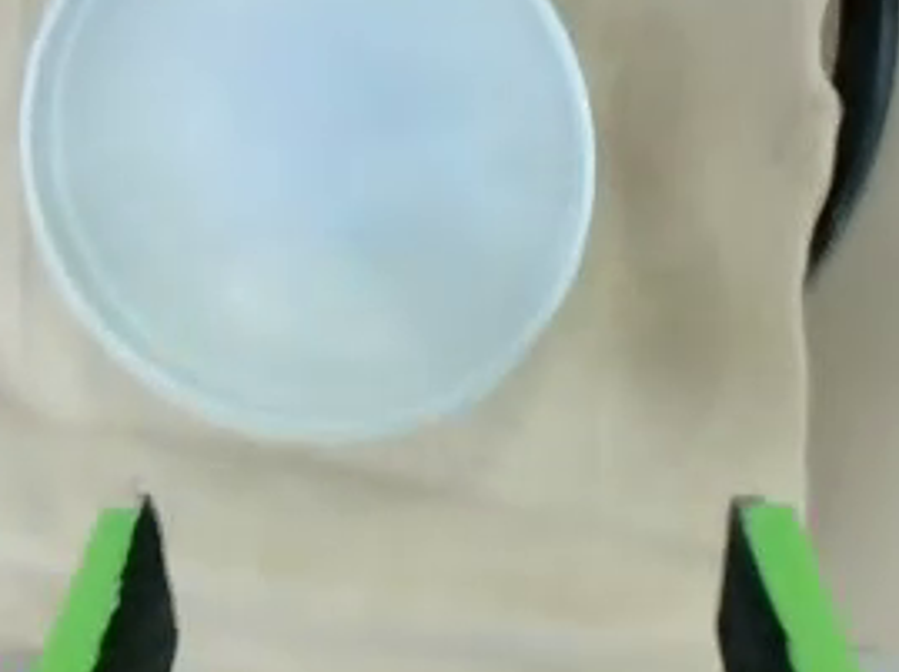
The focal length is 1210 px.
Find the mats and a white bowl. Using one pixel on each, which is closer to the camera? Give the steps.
Mats: at (863, 101), depth ≈ 23.3 cm
White bowl: at (312, 145), depth ≈ 26.1 cm
Depths: 23.3 < 26.1
Closer to the camera: mats
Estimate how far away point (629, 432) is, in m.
0.276
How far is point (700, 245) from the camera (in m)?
0.259
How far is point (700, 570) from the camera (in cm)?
28.0
